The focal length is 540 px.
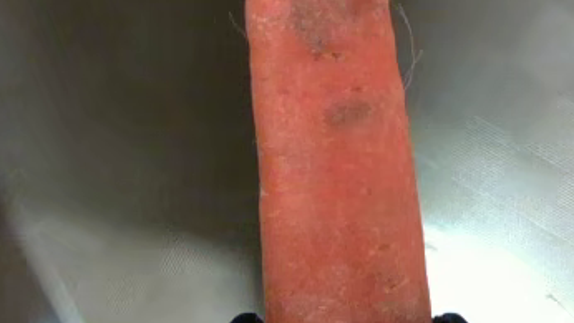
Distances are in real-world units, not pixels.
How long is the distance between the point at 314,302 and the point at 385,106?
3.1 centimetres

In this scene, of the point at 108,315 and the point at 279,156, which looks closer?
the point at 279,156

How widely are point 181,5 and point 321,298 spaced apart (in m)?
0.057

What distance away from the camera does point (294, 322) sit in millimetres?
80

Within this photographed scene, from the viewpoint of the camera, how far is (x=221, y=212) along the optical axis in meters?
0.112

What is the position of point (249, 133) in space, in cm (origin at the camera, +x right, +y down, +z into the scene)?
(-0.7, -0.6, 10.6)

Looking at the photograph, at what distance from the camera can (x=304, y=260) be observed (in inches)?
3.12

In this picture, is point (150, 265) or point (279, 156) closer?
point (279, 156)

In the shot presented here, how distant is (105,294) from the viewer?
12.0 centimetres

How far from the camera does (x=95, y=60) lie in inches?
4.01

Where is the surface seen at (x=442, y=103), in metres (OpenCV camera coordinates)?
(0.030, -0.011, 0.102)

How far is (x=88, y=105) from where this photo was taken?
0.105 m

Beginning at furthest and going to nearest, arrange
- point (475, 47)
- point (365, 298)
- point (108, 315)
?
point (108, 315)
point (475, 47)
point (365, 298)

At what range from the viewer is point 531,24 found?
9.6 centimetres

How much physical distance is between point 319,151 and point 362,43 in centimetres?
1.7

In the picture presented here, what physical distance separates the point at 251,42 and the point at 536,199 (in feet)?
0.223

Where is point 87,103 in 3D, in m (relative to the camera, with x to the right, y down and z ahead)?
(-0.037, -0.011, 0.105)

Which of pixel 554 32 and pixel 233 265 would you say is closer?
pixel 554 32

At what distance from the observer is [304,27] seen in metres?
0.079

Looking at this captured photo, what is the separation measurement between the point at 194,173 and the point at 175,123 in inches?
0.42

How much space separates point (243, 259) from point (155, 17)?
0.051 m

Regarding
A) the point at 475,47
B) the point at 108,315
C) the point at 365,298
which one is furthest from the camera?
the point at 108,315

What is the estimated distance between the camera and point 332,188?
0.078 m
